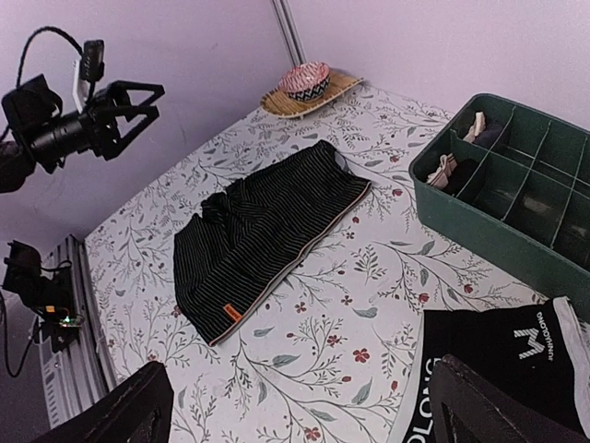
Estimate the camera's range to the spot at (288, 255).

about 40.8 centimetres

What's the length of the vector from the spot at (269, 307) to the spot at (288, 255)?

about 7.4 centimetres

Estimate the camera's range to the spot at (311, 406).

about 28.0 centimetres

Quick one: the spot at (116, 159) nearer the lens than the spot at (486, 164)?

no

